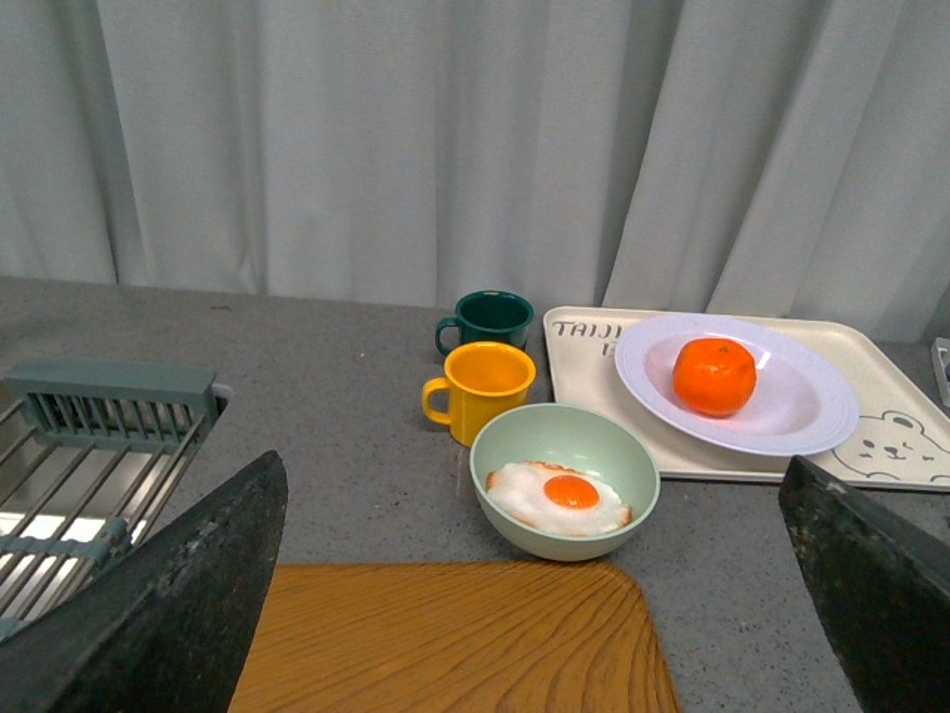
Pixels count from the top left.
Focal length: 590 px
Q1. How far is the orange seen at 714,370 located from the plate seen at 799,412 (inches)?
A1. 4.8 in

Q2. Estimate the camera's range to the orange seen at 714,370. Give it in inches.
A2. 21.2 in

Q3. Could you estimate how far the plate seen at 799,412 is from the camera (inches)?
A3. 23.0 in

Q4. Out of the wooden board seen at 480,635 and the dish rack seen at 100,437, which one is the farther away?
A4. The dish rack

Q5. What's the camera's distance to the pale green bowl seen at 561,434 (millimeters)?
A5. 486 mm

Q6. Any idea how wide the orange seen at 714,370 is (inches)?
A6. 2.9 in

